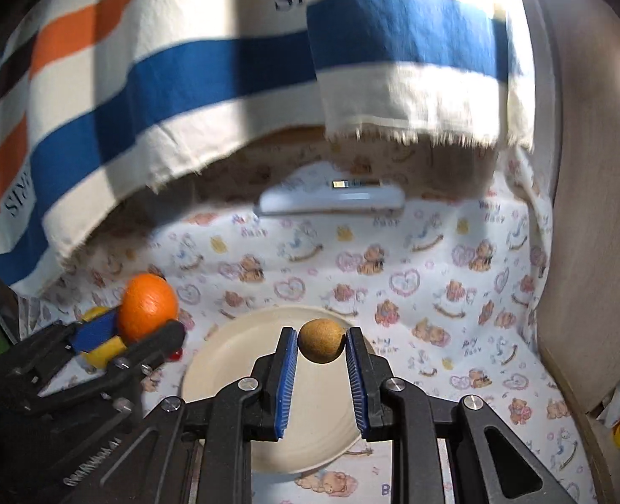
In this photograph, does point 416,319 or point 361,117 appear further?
point 416,319

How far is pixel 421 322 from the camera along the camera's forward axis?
0.28 meters

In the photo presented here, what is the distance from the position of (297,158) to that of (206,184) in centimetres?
13.4

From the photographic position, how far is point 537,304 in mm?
223

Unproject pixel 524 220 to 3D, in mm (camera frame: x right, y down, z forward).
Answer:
(255, -43, 231)

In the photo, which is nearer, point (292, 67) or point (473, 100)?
point (473, 100)

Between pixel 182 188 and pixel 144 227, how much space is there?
7.0cm

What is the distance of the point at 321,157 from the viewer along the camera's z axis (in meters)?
0.34

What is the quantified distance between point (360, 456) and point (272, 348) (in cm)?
15.2

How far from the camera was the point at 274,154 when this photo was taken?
34.2 centimetres

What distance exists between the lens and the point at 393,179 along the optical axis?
30.4 cm

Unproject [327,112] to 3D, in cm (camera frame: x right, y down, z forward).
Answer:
(1.2, -10.7, 17.8)

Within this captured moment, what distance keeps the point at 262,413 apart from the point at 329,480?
0.15 meters

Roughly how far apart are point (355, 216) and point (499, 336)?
0.851 feet

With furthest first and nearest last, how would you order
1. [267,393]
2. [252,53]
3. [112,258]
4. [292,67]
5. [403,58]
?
[112,258], [292,67], [252,53], [403,58], [267,393]

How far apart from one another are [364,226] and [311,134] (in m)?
0.18

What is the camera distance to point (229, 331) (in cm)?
28.0

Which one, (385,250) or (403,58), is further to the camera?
(385,250)

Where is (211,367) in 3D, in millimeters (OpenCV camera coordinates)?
(-108, 122, 245)

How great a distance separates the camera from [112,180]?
0.652ft

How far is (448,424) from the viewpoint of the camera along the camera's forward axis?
0.06m

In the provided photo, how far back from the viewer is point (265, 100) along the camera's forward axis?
0.741 feet

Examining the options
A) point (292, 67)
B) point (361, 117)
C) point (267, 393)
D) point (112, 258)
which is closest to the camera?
point (267, 393)
